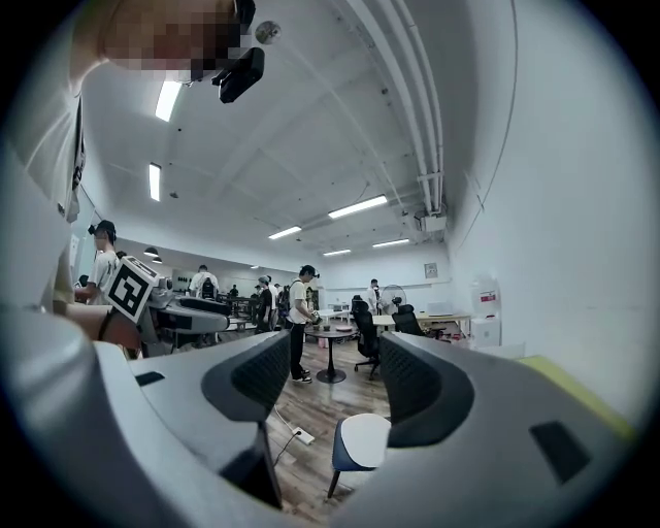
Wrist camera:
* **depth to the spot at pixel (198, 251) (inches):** 153
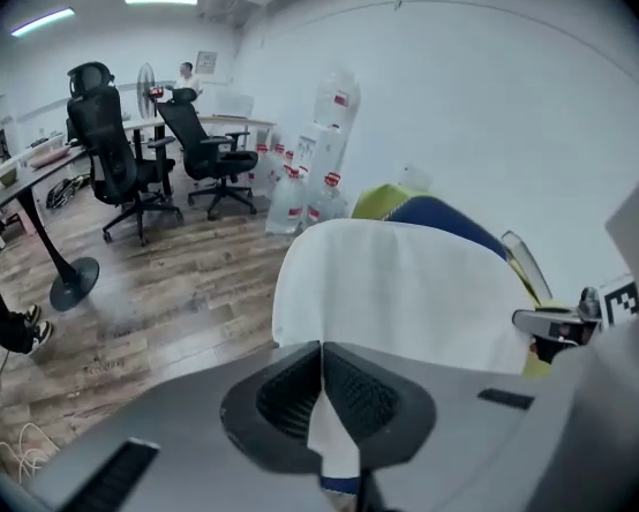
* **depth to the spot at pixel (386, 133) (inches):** 43
